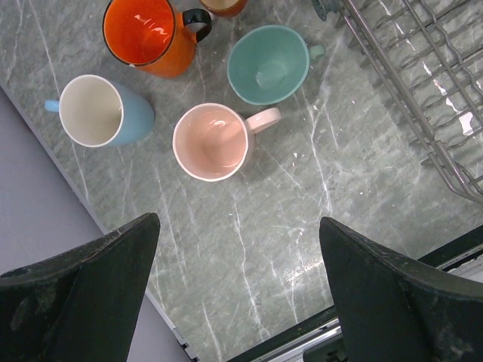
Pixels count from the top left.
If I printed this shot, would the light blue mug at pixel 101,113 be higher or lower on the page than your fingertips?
Higher

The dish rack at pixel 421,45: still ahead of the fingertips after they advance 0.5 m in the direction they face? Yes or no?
No

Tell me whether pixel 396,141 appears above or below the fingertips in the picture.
Above

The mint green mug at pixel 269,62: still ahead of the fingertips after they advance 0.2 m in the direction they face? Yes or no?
Yes

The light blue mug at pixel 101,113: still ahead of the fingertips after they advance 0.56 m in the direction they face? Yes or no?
No

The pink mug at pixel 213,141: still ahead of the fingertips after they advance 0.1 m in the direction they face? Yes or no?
Yes

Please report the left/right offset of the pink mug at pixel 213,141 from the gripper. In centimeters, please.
left by 4.2

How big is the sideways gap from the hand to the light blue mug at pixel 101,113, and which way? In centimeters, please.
left by 19.8

